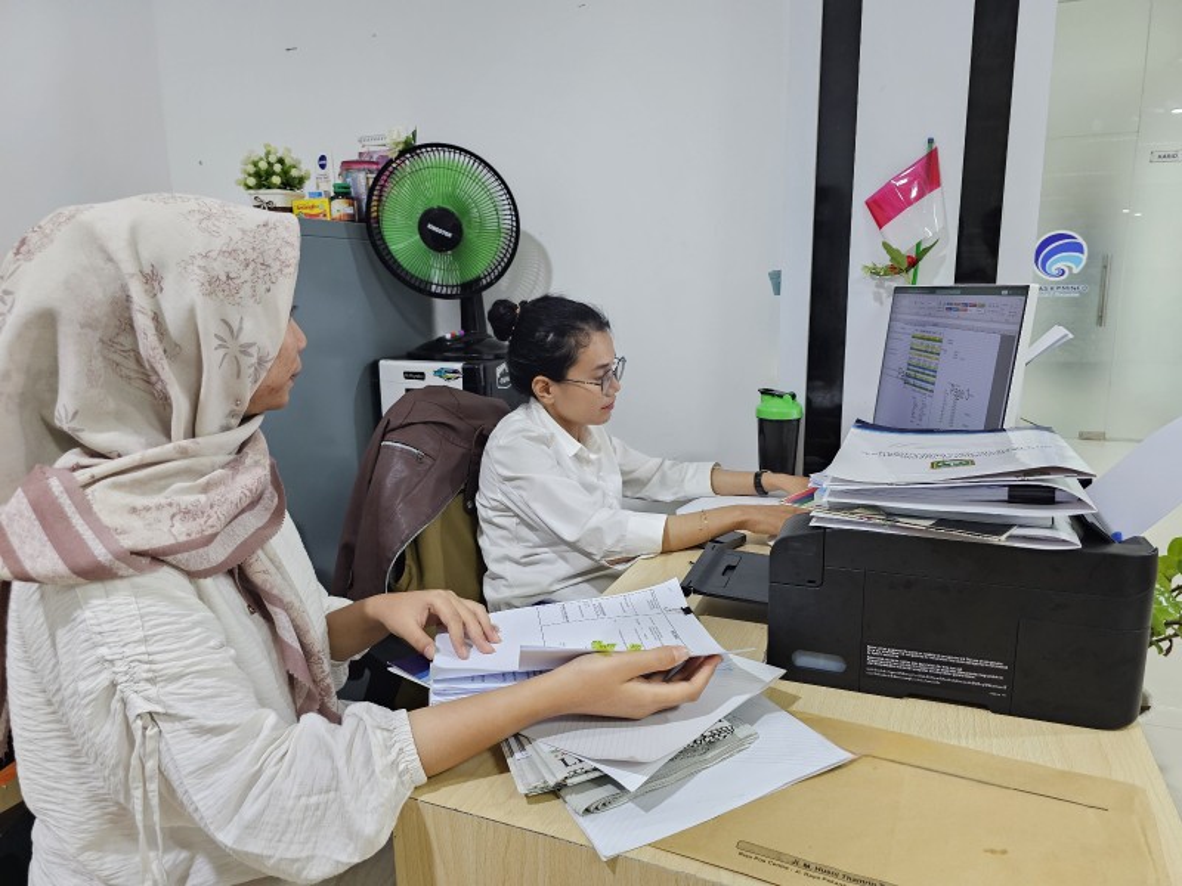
Q1. Find the distance between the laptop and the camera. Tell me briefly.
A1. 1190 mm or so.

Q2. Work out how far the black printer is from the camera's viewpoint. Tell me briefly.
A2. 994 mm from the camera.

Q3. Depth of the paper on desk at pixel [582, 632] from the viewer? Tell me briefly.
A3. It's roughly 1037 mm from the lens.

Q4. distance from camera to the printed document at pixel [952, 455]? Tell me briefly.
A4. I'd say 1058 mm.

